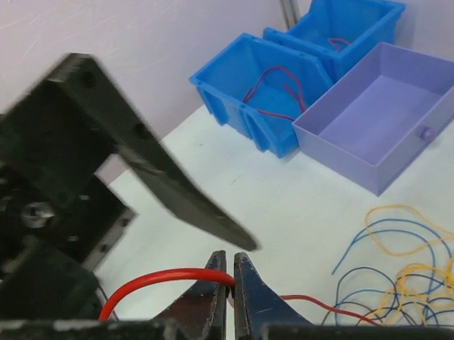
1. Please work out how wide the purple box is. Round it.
0.24 meters.
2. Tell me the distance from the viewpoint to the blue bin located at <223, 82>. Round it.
0.72 meters.
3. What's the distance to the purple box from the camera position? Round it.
0.61 meters.
